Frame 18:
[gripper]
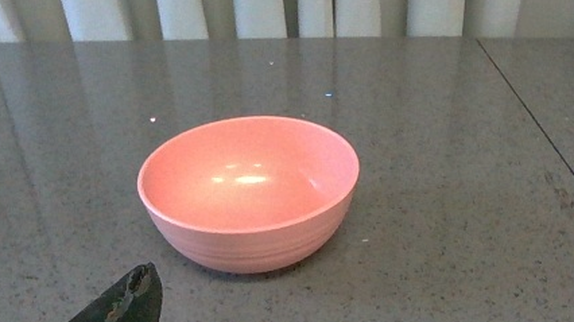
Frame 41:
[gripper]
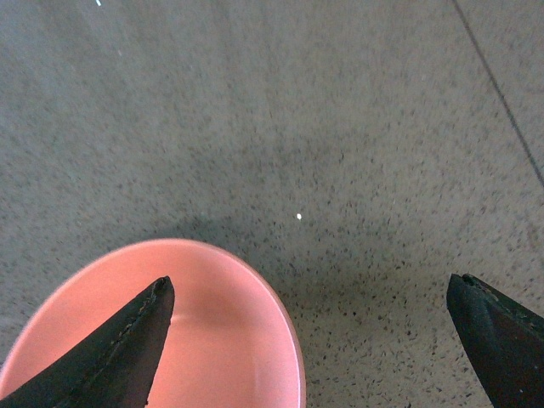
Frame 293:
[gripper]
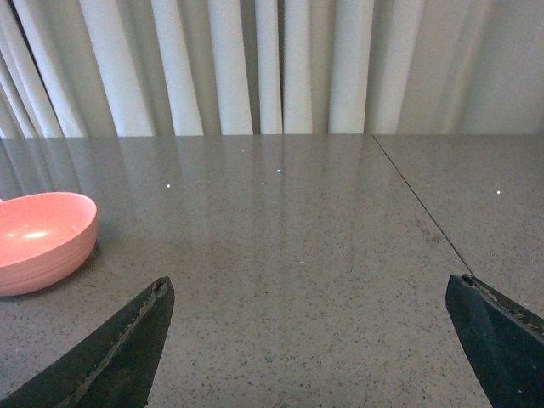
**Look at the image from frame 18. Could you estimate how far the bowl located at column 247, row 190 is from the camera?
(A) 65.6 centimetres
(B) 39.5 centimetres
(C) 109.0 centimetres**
B

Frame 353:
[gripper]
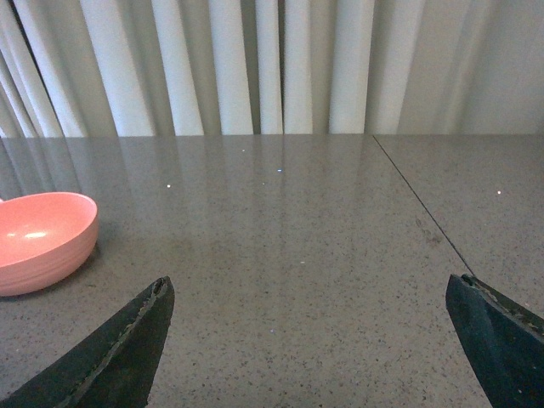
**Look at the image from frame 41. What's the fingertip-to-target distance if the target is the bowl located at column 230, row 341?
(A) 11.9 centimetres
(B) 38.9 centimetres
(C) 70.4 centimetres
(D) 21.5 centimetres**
A

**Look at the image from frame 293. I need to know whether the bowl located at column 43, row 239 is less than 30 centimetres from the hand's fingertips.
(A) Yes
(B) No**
B

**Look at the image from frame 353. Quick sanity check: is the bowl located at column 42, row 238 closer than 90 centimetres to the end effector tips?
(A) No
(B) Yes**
B

